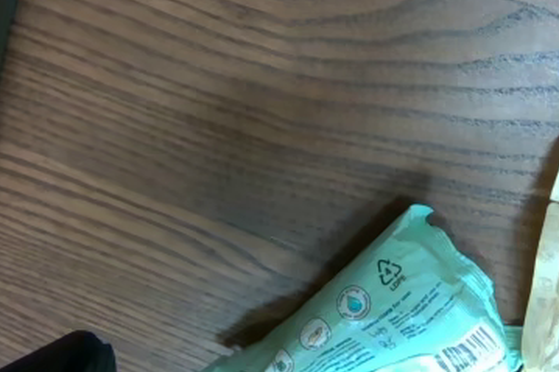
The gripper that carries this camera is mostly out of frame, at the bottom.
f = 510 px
How close are the fingertips to the teal packet, distance-wise?

The Euclidean distance from the gripper fingertips to the teal packet is 10.2cm.

